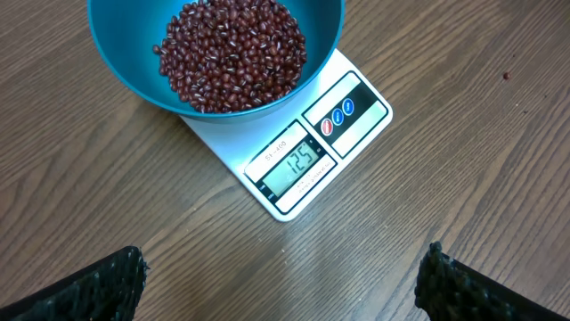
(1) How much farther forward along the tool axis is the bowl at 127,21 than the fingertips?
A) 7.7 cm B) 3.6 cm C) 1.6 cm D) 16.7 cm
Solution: D
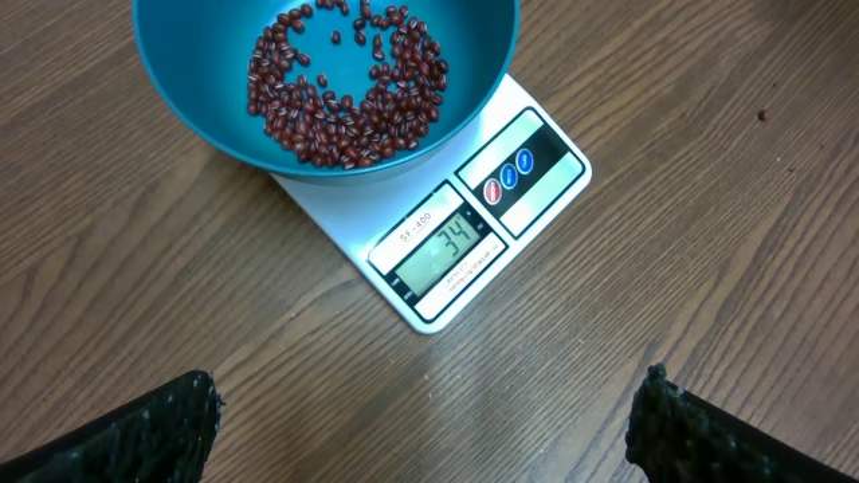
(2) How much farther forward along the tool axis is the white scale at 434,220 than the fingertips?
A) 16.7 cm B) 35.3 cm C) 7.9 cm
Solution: A
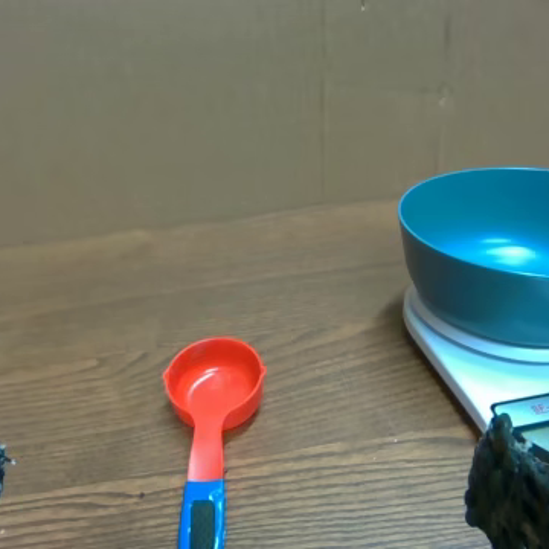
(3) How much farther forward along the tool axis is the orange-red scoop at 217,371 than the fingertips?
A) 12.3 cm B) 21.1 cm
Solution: B
